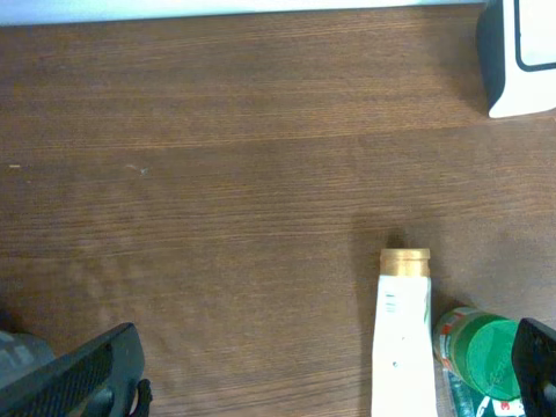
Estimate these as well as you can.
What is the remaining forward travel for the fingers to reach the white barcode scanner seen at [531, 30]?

12.8 inches

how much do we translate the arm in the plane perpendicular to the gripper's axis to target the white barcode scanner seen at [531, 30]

right 7.6 inches, up 2.7 inches

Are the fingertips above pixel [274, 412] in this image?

yes

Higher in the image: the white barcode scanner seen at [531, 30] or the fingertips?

the white barcode scanner seen at [531, 30]

